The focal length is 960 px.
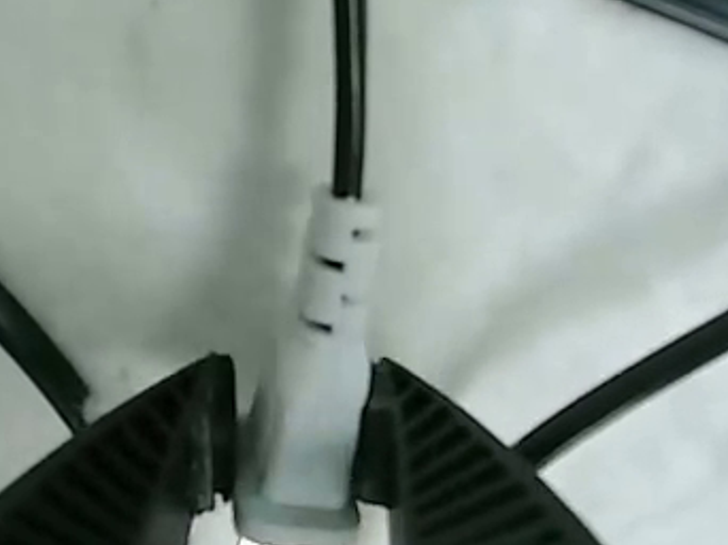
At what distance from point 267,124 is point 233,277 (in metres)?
0.020

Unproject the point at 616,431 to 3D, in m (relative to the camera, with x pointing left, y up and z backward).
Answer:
(-0.034, -0.021, -0.131)

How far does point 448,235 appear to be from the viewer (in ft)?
0.385

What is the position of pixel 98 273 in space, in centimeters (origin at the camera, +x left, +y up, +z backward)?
(3.3, 0.0, -11.7)

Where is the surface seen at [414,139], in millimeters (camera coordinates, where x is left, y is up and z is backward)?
(-6, 15, -112)

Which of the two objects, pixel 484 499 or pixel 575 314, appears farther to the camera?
pixel 575 314

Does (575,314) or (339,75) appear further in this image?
(575,314)

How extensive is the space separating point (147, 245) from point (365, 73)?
0.035 m

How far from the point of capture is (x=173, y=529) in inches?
4.18

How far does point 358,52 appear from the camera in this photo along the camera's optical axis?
0.331 ft

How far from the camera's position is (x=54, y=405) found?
0.398 ft

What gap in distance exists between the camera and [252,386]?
125 millimetres

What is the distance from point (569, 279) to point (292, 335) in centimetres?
3.5

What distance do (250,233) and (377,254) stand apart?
1.7 centimetres

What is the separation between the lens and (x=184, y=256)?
11.7 centimetres

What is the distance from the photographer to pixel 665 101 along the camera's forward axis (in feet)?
0.366

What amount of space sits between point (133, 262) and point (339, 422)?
0.105 ft

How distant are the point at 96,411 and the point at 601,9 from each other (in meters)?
0.080

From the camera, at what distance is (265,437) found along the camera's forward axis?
4.65 inches

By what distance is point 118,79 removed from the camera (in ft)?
0.351
